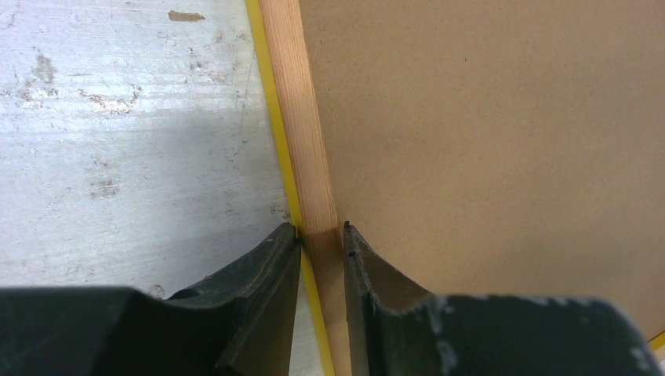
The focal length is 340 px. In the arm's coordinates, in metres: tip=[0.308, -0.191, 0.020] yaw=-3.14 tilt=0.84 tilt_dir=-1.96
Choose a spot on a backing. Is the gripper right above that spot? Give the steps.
Backing: at (486, 117)
Going straight down, the gripper lands at: (317, 229)
Error right in the image ≈ 0.097 m
Error up in the image ≈ 0.053 m
Image right, in the arm's axes = (cos(yaw), sin(yaw)) = (cos(-3.14), sin(-3.14)) = (-1.000, -0.002)
Image up, in the arm's axes = (-sin(yaw), cos(yaw)) = (0.002, -1.000)
Move = error right · image right + error up · image up = 0.097 · (-1.000, -0.002) + 0.053 · (0.002, -1.000) = (-0.097, -0.053) m
New position = tip + move = (0.308, -0.191) + (-0.097, -0.053) = (0.211, -0.244) m
Length of the move = √((-0.097)² + (-0.053)²) = 0.111 m
Lined up (within 0.02 m)? 0.111 ≥ 0.02, so no
